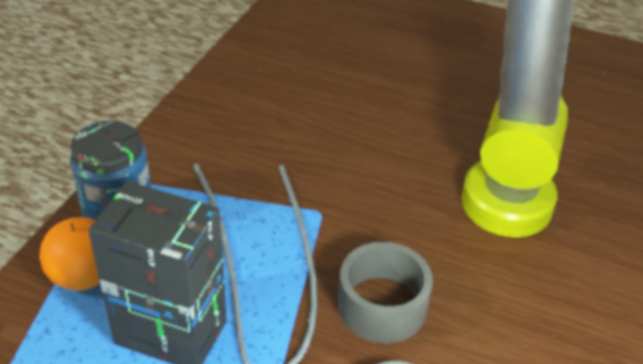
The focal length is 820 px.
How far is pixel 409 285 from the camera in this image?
0.863 metres

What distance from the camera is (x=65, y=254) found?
31.64 inches

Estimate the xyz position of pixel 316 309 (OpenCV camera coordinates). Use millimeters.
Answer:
(-5, 130, 836)

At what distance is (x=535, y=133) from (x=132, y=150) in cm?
41.1

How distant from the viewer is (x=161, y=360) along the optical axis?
0.789 metres

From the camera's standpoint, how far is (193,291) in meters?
0.709

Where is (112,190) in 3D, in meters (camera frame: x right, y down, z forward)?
(-0.215, 0.009, 0.847)

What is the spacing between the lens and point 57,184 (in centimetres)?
227.1

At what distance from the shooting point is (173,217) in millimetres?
703

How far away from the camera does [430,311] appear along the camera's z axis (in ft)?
2.780

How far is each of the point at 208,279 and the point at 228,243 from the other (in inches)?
6.28

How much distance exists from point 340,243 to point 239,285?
12.4cm

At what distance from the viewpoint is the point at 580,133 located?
1067 mm

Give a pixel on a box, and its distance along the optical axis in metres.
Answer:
[161, 274], 0.695 metres
